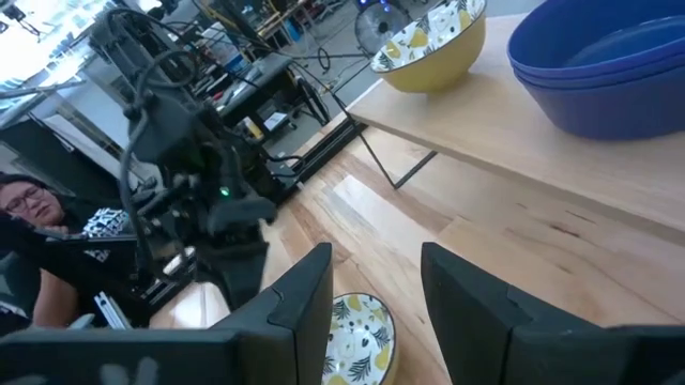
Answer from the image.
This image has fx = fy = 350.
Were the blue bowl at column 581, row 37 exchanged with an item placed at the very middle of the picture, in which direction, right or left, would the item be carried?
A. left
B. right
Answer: B. right
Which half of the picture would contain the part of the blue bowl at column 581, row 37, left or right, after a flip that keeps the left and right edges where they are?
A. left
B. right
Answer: B. right
